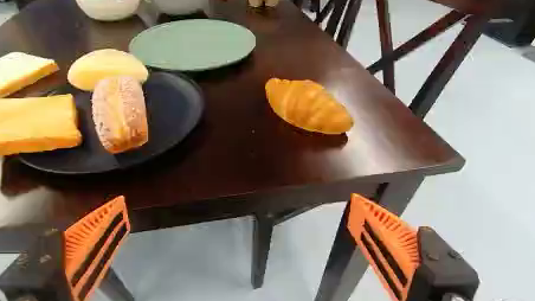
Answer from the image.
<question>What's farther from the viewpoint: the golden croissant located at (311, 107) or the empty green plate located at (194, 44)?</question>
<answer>The empty green plate.</answer>
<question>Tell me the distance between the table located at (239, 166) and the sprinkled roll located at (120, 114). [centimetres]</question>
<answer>14.9 centimetres.</answer>
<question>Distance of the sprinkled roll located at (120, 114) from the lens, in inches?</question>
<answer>12.6 inches.</answer>
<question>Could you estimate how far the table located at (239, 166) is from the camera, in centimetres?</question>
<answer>33.3 centimetres.</answer>
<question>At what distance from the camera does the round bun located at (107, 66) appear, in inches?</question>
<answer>15.8 inches.</answer>
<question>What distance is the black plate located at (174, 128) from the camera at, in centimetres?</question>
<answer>36.3 centimetres.</answer>
